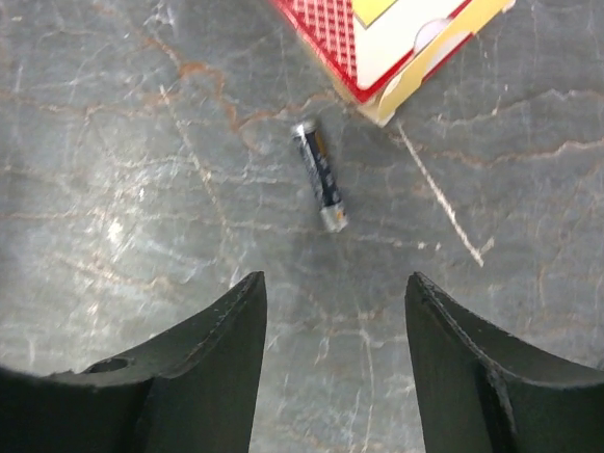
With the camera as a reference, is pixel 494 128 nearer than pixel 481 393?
No

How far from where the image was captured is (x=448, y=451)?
0.086 meters

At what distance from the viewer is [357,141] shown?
17.3cm

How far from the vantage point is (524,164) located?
17.5 centimetres

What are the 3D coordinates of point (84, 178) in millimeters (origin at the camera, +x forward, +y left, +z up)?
(175, 81, 18)

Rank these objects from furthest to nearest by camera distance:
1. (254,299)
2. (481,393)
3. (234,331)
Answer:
1. (254,299)
2. (234,331)
3. (481,393)

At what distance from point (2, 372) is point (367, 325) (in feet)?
0.525

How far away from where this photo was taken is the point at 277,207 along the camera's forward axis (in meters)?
0.178

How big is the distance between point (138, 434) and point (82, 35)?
15.5cm

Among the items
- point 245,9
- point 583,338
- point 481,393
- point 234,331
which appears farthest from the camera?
point 583,338

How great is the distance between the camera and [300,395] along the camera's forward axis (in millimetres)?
193

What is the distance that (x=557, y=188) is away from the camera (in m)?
0.177

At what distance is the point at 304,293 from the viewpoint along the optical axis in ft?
0.604

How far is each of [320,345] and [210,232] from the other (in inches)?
2.57

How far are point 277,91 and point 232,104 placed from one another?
0.057 feet

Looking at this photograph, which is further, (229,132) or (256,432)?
(256,432)

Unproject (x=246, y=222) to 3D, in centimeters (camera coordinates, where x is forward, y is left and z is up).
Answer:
(17.9, 2.1, 0.1)

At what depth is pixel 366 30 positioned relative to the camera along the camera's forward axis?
0.146m

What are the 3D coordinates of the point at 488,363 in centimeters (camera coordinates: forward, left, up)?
(7.3, -3.1, -2.3)

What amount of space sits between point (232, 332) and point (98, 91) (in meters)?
0.117

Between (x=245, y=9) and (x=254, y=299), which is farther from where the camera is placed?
(x=245, y=9)

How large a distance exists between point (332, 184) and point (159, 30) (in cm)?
8.3

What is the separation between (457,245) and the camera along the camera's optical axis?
18.1 cm
